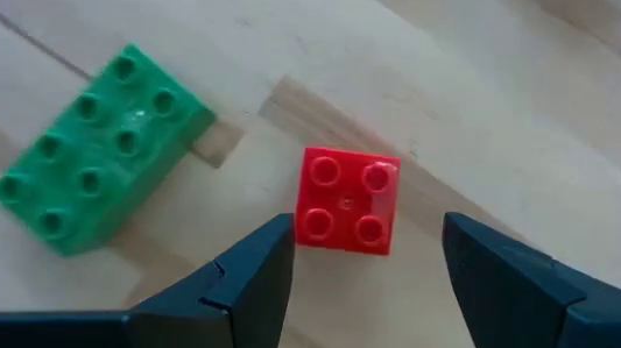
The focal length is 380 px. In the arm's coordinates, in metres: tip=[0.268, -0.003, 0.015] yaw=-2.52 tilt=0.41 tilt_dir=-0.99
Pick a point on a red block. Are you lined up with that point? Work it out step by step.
Red block: pixel (348, 178)
Spot straight below the gripper: (377, 230)
Error right in the picture: about -0.010 m
Error up in the picture: about 0.016 m
Picture right, in the arm's axes = (cos(yaw), sin(yaw)) = (cos(-2.52), sin(-2.52)) = (-0.813, -0.582)
Picture up, in the arm's axes = (-sin(yaw), cos(yaw)) = (0.582, -0.813)
Move = error right * picture right + error up * picture up = -0.010 * (-0.813, -0.582) + 0.016 * (0.582, -0.813) = (0.017, -0.007) m
Target = tip + move = (0.268, -0.003) + (0.017, -0.007) = (0.285, -0.010) m
Distance to move = sqrt(0.017^2 + (-0.007)^2) = 0.018 m
Lined up (within 0.02 m)? 0.018 < 0.02, so yes
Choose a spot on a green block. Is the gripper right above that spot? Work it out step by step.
Green block: pixel (84, 176)
Spot straight below the gripper: (377, 230)
Error right in the picture: about -0.089 m
Error up in the picture: about 0.015 m
Picture right, in the arm's axes = (cos(yaw), sin(yaw)) = (cos(-2.52), sin(-2.52)) = (-0.813, -0.582)
Picture up, in the arm's axes = (-sin(yaw), cos(yaw)) = (0.582, -0.813)
Move = error right * picture right + error up * picture up = -0.089 * (-0.813, -0.582) + 0.015 * (0.582, -0.813) = (0.081, 0.040) m
Target = tip + move = (0.268, -0.003) + (0.081, 0.040) = (0.349, 0.037) m
Distance to move = sqrt(0.081^2 + 0.040^2) = 0.090 m
Lined up (within 0.02 m)? 0.090 >= 0.02, so no
